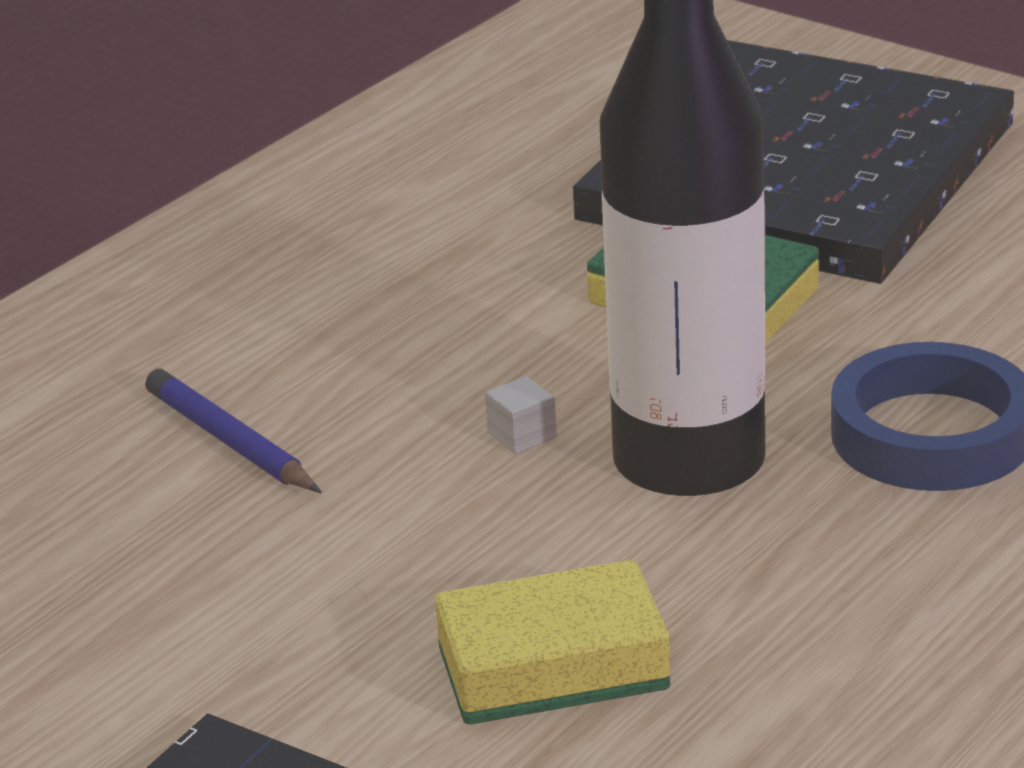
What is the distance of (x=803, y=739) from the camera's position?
1.223 metres

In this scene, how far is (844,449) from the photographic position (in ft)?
4.588

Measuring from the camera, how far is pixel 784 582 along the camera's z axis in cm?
132.0

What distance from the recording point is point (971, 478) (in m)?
1.374

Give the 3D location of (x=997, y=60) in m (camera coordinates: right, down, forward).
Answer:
(0.603, -0.402, 3.534)

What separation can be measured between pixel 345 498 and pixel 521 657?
0.197m

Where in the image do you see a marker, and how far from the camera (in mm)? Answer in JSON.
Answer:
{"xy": [229, 429], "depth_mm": 1433}

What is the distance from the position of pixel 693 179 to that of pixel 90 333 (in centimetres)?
40.7

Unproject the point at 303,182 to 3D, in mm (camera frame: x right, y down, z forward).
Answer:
(-123, -119, 1682)

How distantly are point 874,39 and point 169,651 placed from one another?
723 millimetres

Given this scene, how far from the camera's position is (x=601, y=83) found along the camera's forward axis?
1774 millimetres

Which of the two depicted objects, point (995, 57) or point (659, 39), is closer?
point (659, 39)

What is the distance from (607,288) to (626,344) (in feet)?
0.093

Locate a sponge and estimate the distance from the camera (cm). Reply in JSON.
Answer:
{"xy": [552, 641], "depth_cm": 124.0}

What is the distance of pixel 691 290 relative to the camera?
1.322m

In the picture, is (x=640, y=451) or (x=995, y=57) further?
(x=995, y=57)

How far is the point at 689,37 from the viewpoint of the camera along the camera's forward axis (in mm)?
1277

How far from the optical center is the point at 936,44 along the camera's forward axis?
3581 millimetres
